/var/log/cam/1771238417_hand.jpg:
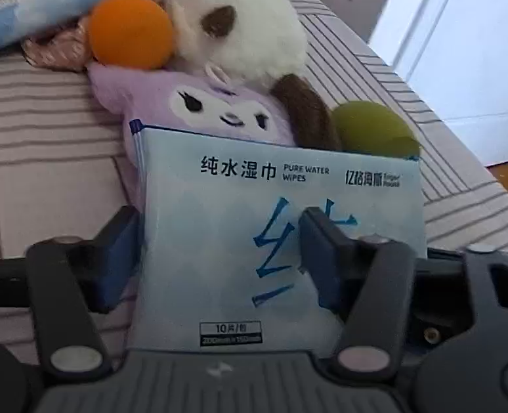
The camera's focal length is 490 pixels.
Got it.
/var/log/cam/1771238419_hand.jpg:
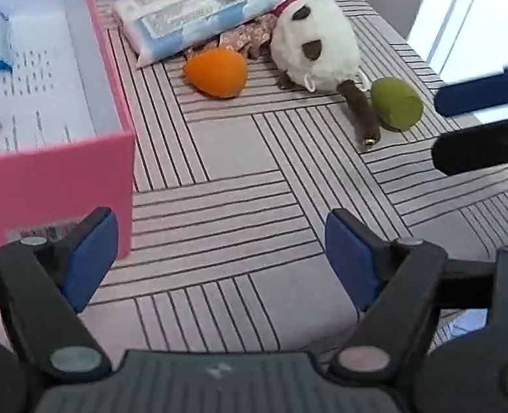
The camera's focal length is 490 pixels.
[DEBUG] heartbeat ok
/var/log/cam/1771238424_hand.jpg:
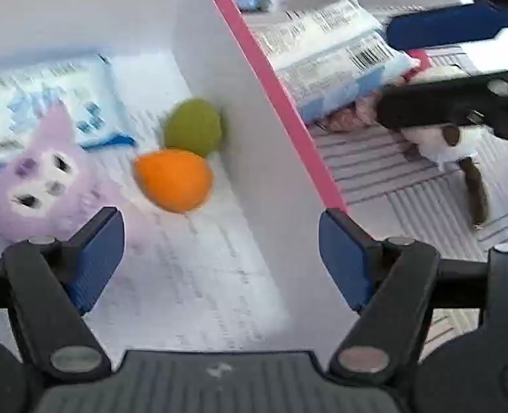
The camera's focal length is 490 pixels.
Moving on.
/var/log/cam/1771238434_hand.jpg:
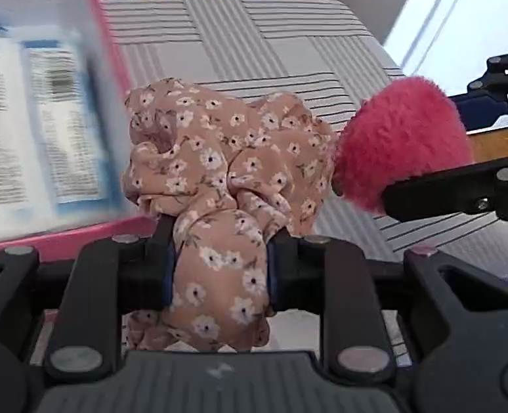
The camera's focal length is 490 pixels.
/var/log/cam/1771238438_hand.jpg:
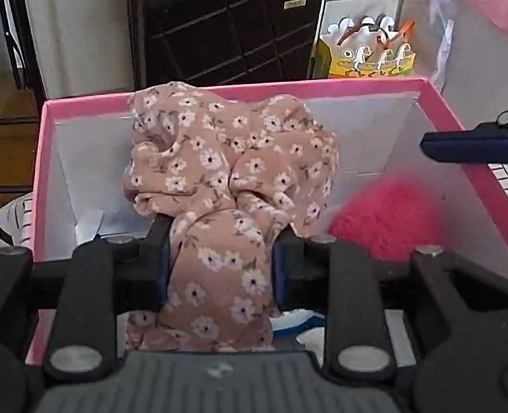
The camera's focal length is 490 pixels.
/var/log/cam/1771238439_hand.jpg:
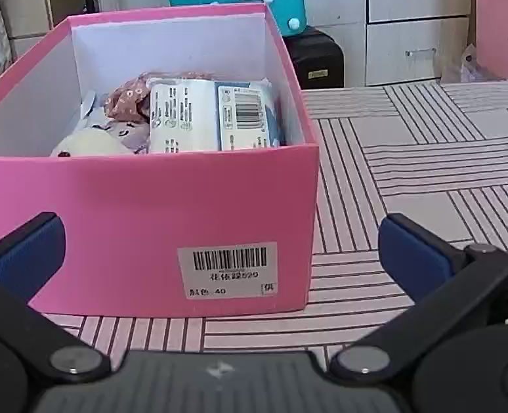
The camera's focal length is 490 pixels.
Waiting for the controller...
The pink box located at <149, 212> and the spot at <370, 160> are 24.0 cm apart.
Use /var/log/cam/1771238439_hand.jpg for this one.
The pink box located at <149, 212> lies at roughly 22.9 cm from the camera.
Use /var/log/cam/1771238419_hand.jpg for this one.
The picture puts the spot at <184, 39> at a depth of 39.8 cm.
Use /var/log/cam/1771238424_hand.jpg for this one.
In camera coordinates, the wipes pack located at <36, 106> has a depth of 31.9 cm.
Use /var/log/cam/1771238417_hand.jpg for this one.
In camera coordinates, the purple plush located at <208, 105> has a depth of 20.0 cm.
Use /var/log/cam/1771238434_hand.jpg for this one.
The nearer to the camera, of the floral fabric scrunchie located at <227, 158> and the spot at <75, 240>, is the floral fabric scrunchie located at <227, 158>.
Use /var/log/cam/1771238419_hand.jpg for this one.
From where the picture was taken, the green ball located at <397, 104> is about 39.4 cm away.
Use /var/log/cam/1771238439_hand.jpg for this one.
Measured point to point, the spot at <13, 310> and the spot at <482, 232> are 32.3 cm apart.
